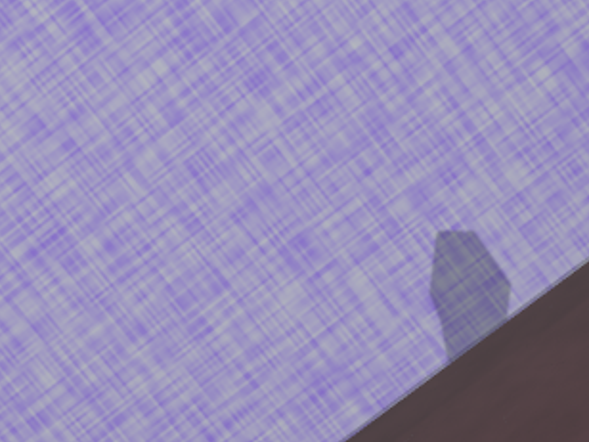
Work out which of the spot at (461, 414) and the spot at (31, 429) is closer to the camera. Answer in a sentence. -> Comparing the spot at (461, 414) and the spot at (31, 429), the smaller distance from the camera belongs to the spot at (31, 429).
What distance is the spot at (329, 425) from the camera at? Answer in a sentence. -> From the viewpoint of this photo, the spot at (329, 425) is 38.0 cm away.
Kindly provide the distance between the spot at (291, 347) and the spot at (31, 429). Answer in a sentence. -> The actual distance between the spot at (291, 347) and the spot at (31, 429) is close to 9.5 cm.
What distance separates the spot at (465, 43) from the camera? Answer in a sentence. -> Judging by eye, the spot at (465, 43) is 35.4 cm from the camera.
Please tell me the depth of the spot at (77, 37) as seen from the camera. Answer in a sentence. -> Seen from the camera, the spot at (77, 37) lies at a depth of 36.5 cm.
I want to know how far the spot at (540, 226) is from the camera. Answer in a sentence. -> The camera sees the spot at (540, 226) at a depth of 36.2 cm.
